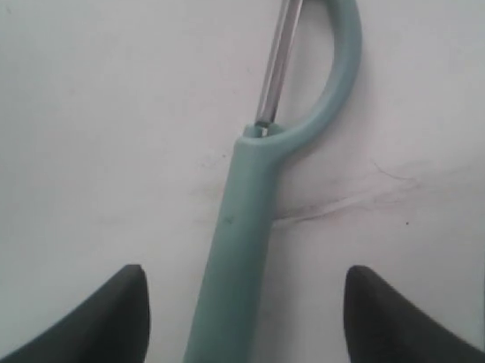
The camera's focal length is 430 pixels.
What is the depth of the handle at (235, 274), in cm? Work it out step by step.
Actual span ≈ 2.0 cm
Endpoints: (205, 270), (261, 279)
Span in the image = √((261 - 205)² + (279 - 270)²) = 57 px
Depth = focal length × actual span / span in the image = 430 × 2.0 / 57 = 15.1 cm
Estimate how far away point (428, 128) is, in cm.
15.6
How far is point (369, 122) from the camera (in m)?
0.15
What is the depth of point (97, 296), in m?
0.10
